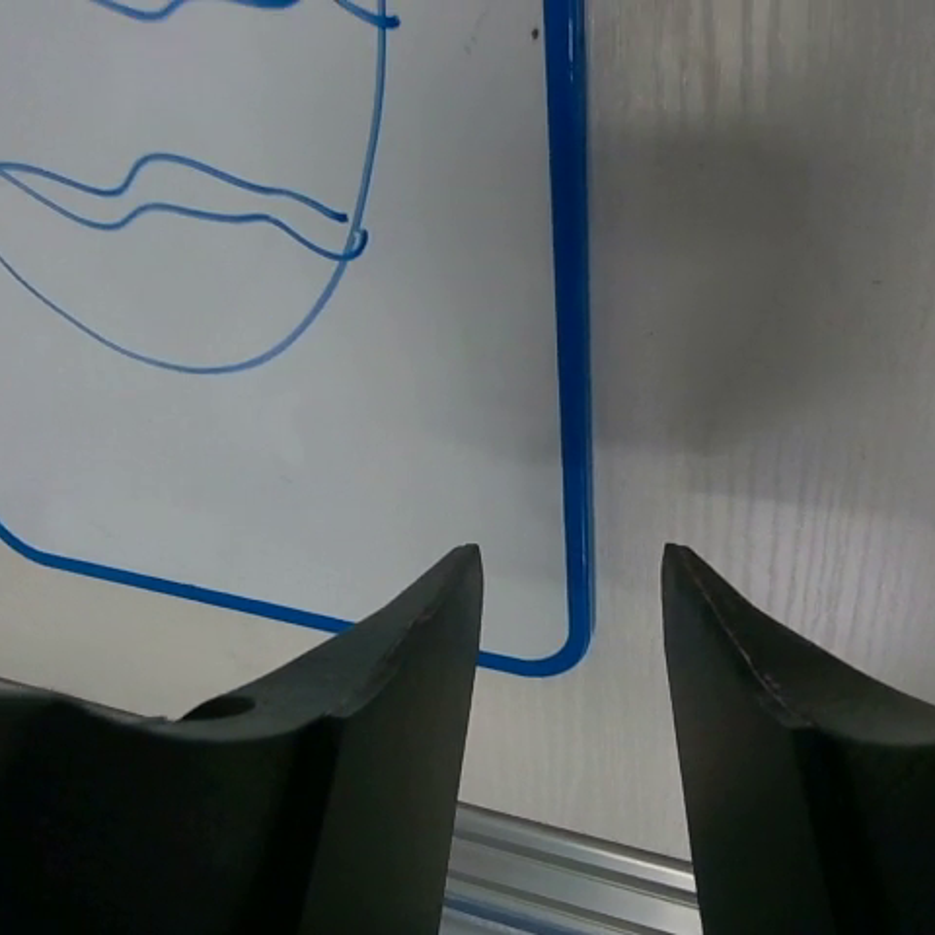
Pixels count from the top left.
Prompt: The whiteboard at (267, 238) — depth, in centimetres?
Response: about 16.2 centimetres

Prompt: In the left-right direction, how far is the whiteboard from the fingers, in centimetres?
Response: left: 6.4 centimetres

